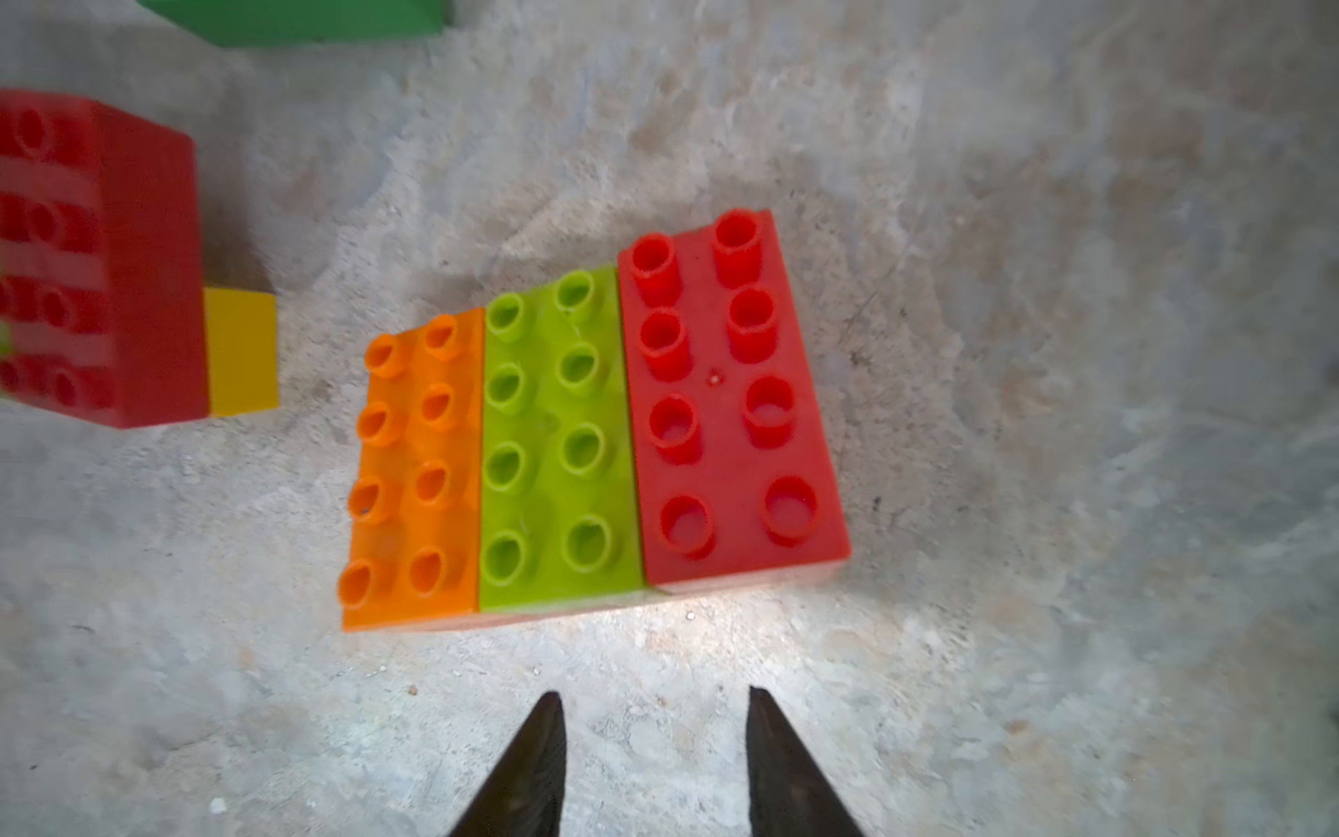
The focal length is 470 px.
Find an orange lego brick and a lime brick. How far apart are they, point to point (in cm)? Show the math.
Orange lego brick: pixel (411, 573), depth ≈ 8.8 cm
Lime brick: pixel (560, 533), depth ≈ 8.3 cm
Difference in the image plane ≈ 3.0 cm
Depth difference = 8.8 - 8.3 = 0.5 cm
Distance = sqrt(difference in the image plane^2 + depth difference^2) = sqrt(3.0^2 + 0.5^2) = 3.0 cm
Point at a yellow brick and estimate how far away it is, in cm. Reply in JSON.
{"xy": [239, 312], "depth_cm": 13.0}
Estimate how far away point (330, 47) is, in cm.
12.1
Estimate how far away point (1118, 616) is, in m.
0.111
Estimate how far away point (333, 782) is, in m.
0.175
